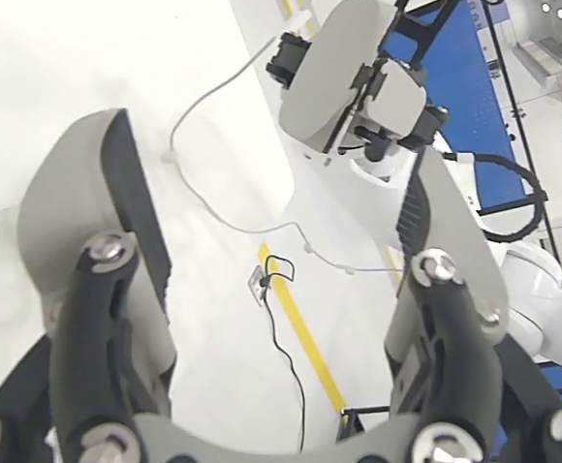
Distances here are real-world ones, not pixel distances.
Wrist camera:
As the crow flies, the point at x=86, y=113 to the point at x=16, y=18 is three inches.
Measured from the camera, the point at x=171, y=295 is sixteen inches away.
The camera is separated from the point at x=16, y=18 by eleven inches.
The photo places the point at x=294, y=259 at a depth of eighty-nine inches.
